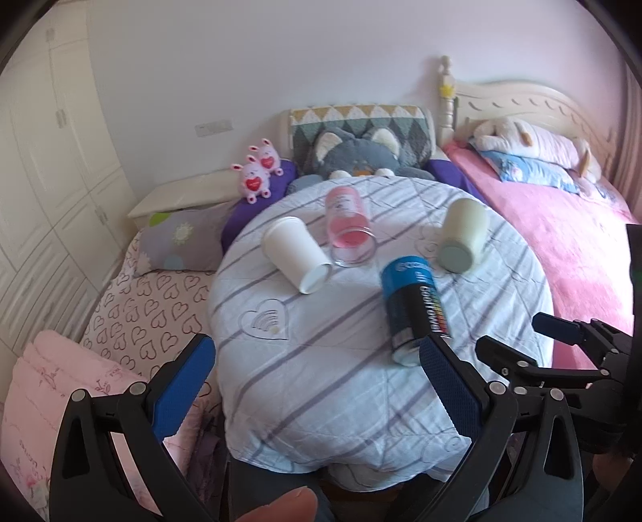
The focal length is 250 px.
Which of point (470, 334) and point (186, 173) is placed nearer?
point (470, 334)

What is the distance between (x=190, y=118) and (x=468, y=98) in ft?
5.21

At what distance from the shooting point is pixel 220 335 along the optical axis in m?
0.30

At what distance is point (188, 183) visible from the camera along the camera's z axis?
1396 mm

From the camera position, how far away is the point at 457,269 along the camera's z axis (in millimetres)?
312

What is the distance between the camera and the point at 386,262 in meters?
0.35

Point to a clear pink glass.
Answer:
(349, 225)

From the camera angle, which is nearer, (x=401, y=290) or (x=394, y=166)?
(x=401, y=290)

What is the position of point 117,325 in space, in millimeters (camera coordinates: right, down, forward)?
(-919, 283, 848)

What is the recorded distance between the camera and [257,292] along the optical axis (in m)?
0.34

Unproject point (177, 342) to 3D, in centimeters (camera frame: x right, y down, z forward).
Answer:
(-50.9, 28.7, 77.8)

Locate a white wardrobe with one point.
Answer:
[47,180]

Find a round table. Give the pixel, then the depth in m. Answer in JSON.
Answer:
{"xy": [321, 401], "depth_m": 0.222}

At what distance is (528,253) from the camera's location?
319 millimetres

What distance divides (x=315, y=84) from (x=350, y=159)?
51.6 centimetres

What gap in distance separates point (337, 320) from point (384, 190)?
0.33 m

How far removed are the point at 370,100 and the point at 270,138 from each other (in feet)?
1.95

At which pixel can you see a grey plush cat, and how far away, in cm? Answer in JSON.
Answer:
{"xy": [357, 154], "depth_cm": 93.9}

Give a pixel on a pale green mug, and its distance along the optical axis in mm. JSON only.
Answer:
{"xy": [462, 236], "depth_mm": 289}

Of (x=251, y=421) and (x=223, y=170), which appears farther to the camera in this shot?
(x=223, y=170)

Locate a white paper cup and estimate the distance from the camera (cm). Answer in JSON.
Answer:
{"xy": [294, 253], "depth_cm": 31.0}

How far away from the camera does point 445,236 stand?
305 mm

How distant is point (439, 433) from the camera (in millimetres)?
178
